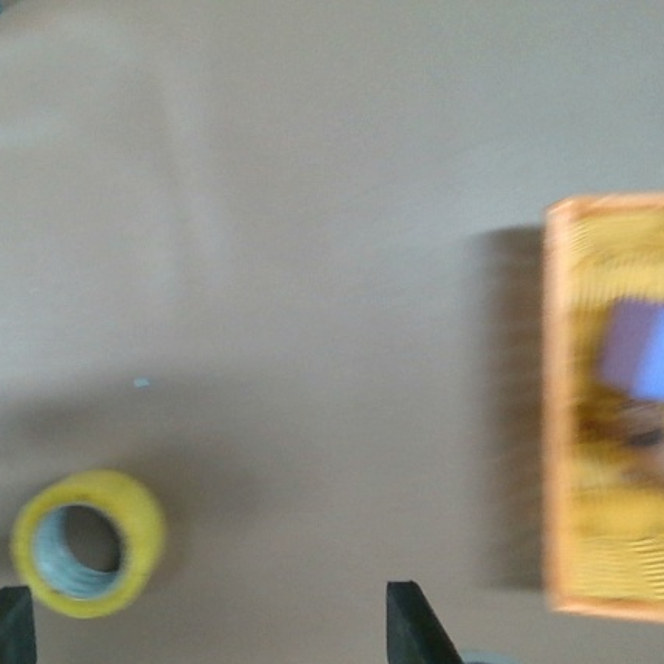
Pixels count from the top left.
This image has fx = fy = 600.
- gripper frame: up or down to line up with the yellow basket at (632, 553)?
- down
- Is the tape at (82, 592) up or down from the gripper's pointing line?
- down
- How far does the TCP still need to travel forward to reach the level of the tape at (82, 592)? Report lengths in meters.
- 0.309 meters
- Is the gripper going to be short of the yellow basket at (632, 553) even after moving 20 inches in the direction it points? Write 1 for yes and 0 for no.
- 0
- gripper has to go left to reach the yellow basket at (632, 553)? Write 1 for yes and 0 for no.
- 0
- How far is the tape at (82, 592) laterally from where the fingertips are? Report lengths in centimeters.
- 12.5 centimeters left
